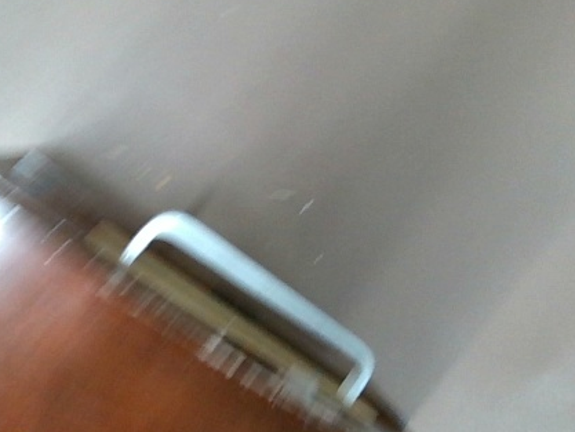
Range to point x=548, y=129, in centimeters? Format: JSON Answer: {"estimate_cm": 51.6}
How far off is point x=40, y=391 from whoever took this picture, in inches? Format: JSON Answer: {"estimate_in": 8.9}
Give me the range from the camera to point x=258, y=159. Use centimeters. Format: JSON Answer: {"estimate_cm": 45.1}
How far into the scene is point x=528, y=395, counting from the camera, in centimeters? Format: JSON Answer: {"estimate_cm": 55.5}
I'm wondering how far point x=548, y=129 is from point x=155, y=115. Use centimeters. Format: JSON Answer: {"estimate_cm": 35.3}
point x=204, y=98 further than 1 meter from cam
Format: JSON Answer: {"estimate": false}
